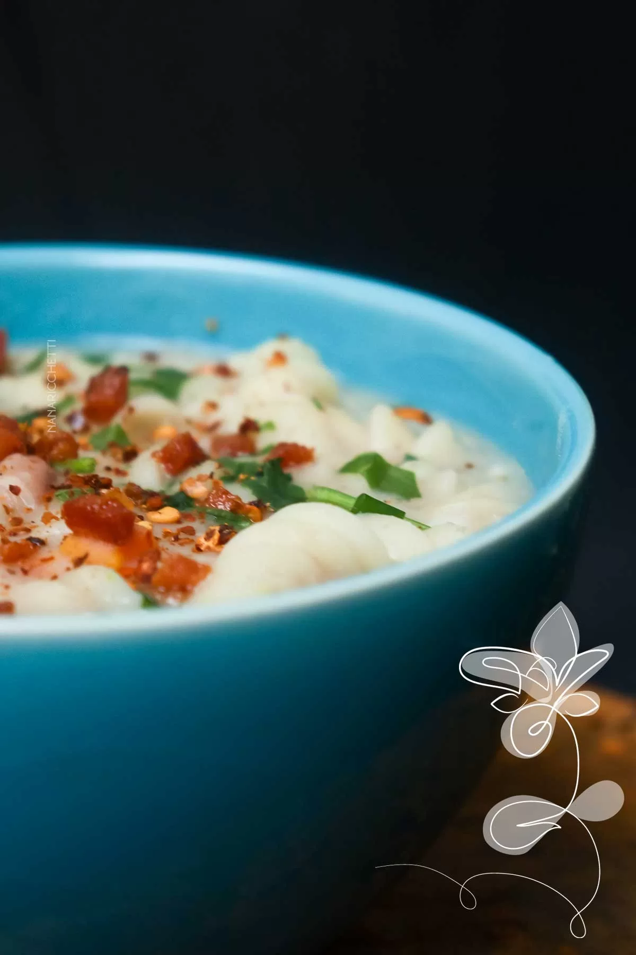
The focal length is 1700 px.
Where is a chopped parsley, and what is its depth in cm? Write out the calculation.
Location: (383, 475)
Opposite edges: (347, 461), (421, 495)
Size in the image = √((421 - 347)² + (495 - 461)²) = 81 px
True size ≈ 1.2 cm
Distance from the camera = focal length × true size / size in the image = 1700 × 1.2 / 81 = 25.2 cm
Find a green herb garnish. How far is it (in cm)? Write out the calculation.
Location: (359, 503)
Opposite edges: (308, 490), (428, 525)
Size in the image = √((428 - 308)² + (525 - 490)²) = 125 px
True size ≈ 1.7 cm
Distance from the camera = focal length × true size / size in the image = 1700 × 1.7 / 125 = 23.1 cm
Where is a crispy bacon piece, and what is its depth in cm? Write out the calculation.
Location: (109, 550)
Opposite edges: (60, 551), (153, 547)
Size in the image = √((153 - 60)² + (551 - 547)²) = 93 px
True size ≈ 1.2 cm
Distance from the camera = focal length × true size / size in the image = 1700 × 1.2 / 93 = 21.9 cm
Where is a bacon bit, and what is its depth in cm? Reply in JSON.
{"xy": [99, 518], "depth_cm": 21.5}
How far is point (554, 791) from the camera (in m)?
0.242
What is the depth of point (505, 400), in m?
0.262
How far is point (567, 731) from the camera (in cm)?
25.6
